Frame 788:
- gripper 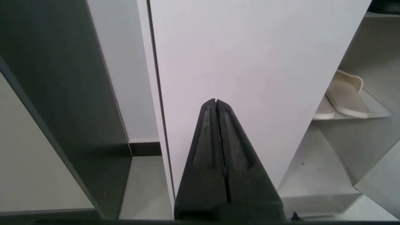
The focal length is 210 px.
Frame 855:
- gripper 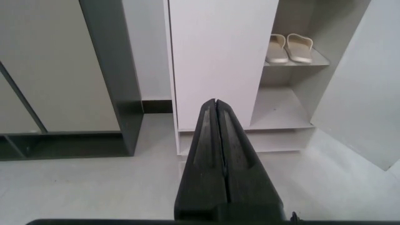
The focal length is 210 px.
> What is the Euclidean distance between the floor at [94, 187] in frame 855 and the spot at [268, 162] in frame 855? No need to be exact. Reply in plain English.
The spot at [268, 162] in frame 855 lies at a distance from the floor at [94, 187] in frame 855 of about 555 mm.
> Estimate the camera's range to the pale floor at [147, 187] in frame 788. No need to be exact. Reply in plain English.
The distance between the camera and the pale floor at [147, 187] in frame 788 comes out to 595 mm.
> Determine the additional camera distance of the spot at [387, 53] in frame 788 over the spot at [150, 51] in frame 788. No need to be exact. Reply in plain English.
Relative to the spot at [150, 51] in frame 788, the spot at [387, 53] in frame 788 is further back by 179 mm.
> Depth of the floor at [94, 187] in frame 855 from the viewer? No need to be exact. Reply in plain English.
Relative to the camera, the floor at [94, 187] in frame 855 sits at a depth of 603 mm.
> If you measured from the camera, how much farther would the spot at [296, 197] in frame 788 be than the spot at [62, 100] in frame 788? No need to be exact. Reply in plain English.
Relative to the camera, the spot at [296, 197] in frame 788 is deeper than the spot at [62, 100] in frame 788 by 142 mm.
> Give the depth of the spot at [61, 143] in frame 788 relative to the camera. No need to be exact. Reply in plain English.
The spot at [61, 143] in frame 788 lies at roughly 312 mm from the camera.
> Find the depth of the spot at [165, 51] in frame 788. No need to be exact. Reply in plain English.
The distance between the lens and the spot at [165, 51] in frame 788 is 219 mm.
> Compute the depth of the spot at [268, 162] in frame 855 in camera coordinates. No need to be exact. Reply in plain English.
The distance from the camera to the spot at [268, 162] in frame 855 is 686 mm.
